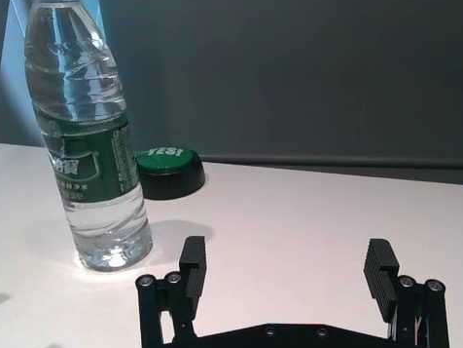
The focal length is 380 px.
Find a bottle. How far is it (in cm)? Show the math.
Location: (85, 123)
Edges: (38, 125), (125, 102)
Size in the image = √((125 - 38)² + (125 - 102)²) = 90 px
Physical size ≈ 5.9 cm
Distance = focal length × physical size / size in the image = 380 × 5.9 / 90 = 24.9 cm
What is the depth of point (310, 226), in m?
0.373
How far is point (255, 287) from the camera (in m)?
0.301
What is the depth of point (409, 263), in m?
0.324
